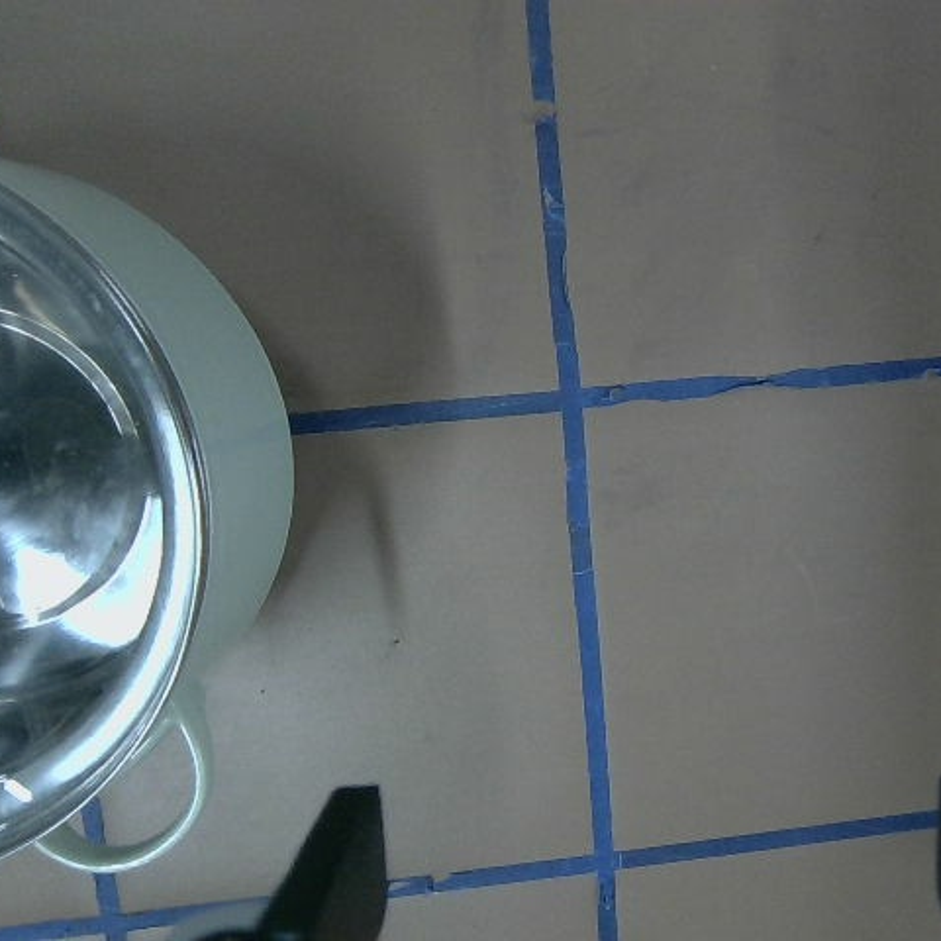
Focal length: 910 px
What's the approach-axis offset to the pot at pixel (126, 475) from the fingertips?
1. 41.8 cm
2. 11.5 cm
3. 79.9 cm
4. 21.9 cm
4. 21.9 cm
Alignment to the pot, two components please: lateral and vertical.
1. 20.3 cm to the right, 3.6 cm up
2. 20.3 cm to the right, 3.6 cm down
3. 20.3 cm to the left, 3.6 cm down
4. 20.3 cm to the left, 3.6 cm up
4. 20.3 cm to the left, 3.6 cm up
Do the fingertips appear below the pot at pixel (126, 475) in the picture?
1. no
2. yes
2. yes
